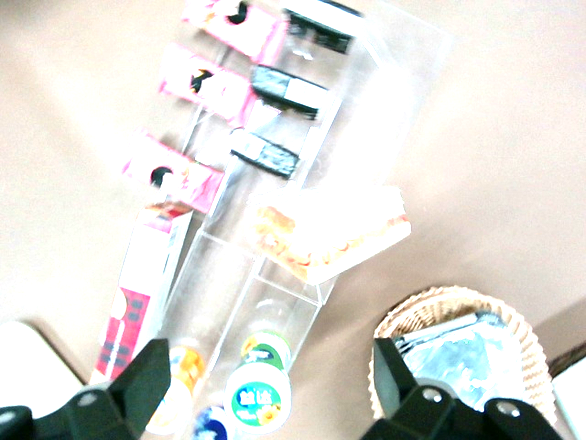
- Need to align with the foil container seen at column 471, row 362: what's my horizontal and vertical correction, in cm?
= 24.4 to the right; 17.9 down
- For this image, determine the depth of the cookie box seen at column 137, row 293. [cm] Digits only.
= 40.4
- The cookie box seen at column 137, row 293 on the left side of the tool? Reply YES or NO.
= YES
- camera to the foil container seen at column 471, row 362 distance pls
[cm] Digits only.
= 47.5
